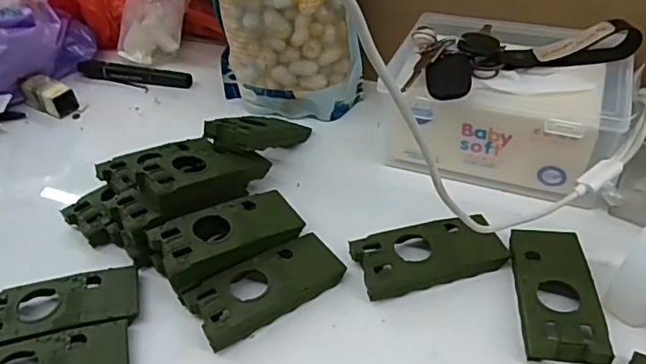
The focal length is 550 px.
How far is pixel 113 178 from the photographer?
0.433 m

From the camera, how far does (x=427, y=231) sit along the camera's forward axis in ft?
1.292

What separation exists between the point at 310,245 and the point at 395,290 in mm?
70

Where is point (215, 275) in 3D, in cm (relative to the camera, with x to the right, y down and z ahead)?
(-7.3, 6.4, 37.2)

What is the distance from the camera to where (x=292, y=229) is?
0.399 metres

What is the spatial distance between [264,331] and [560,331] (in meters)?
0.182

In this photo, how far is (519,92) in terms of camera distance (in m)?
0.407

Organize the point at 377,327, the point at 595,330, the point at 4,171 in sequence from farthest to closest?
1. the point at 4,171
2. the point at 377,327
3. the point at 595,330

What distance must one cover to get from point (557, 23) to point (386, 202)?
0.705ft

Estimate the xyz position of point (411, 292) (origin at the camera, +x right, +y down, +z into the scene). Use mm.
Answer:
(60, 75, 372)

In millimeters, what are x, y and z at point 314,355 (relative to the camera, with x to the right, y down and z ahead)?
(-6, 110, 346)

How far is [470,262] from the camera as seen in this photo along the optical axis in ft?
1.243

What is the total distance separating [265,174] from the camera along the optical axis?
17.84 inches

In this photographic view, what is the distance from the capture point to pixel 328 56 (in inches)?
19.76

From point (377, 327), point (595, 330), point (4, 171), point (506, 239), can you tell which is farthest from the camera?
point (4, 171)

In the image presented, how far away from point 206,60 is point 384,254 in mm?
375

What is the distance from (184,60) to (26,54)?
0.538 feet

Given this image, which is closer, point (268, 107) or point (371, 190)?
point (371, 190)

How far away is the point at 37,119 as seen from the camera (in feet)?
1.893

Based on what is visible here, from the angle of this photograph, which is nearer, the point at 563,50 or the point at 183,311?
the point at 183,311

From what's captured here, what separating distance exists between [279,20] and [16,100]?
1.009 ft

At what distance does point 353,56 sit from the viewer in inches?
20.68

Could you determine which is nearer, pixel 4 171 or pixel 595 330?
pixel 595 330
